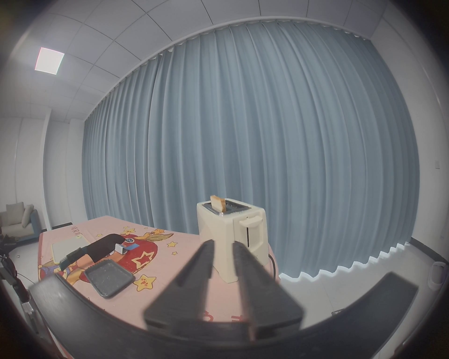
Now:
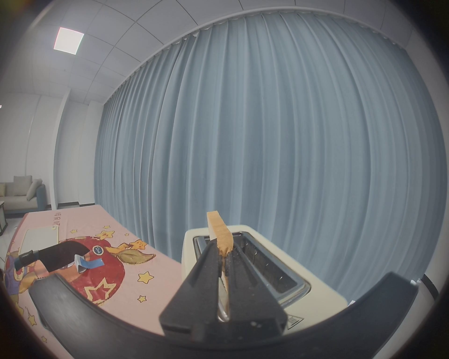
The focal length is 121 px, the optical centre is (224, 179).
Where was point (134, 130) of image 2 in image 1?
[123, 144]
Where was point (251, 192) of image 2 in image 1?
[233, 185]
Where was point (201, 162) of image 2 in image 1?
[191, 166]
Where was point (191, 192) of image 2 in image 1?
[185, 192]
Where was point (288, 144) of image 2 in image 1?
[256, 145]
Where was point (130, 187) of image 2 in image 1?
[126, 197]
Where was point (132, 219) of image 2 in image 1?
hidden
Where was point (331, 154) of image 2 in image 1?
[290, 149]
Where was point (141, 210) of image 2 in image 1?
[140, 216]
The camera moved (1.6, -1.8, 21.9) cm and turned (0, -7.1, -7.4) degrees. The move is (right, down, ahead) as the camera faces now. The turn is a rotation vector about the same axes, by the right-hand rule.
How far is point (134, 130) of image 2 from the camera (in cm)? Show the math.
In image 1: (123, 144)
Lens distortion: too large to triangulate
Depth by eye ≈ 124.4 cm
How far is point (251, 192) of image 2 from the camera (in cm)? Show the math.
In image 1: (233, 185)
Lens distortion: small
Corrected for the turn = (233, 185) rotated by (0, 7.1, 7.4) degrees = (247, 187)
Disparity in y = 187 - 192 = -5 px, too small to triangulate
Depth by eye ≈ 71.4 cm
